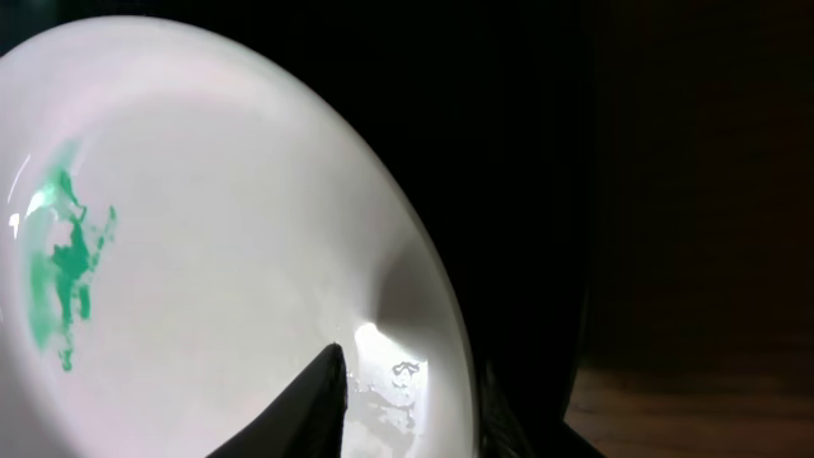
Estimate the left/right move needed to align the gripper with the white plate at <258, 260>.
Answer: Left by 4.2 cm.
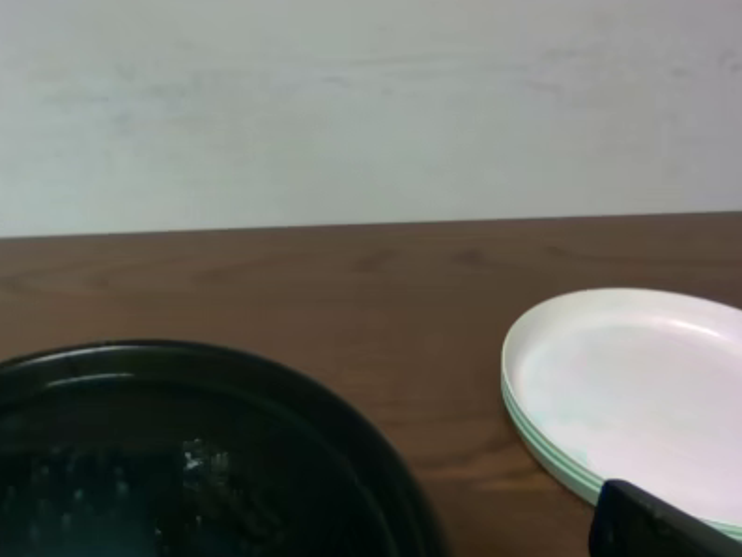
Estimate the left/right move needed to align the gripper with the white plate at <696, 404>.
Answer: Right by 23.0 cm.
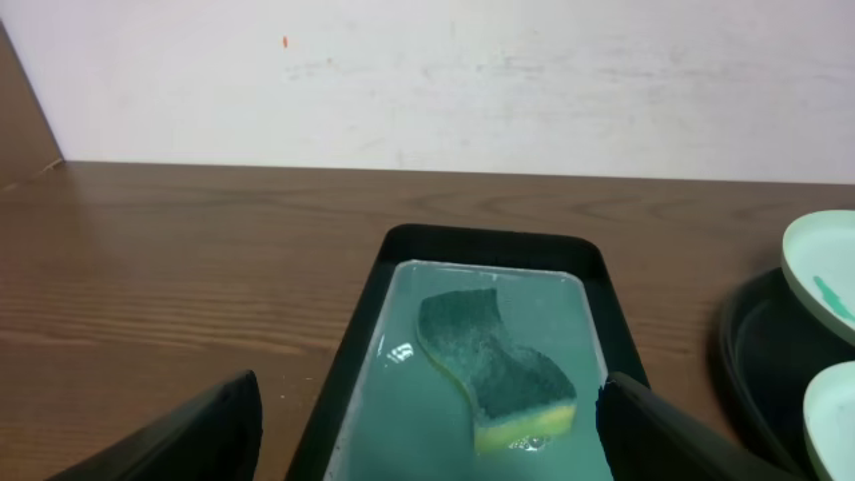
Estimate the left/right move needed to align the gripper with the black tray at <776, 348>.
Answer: Right by 26.4 cm.
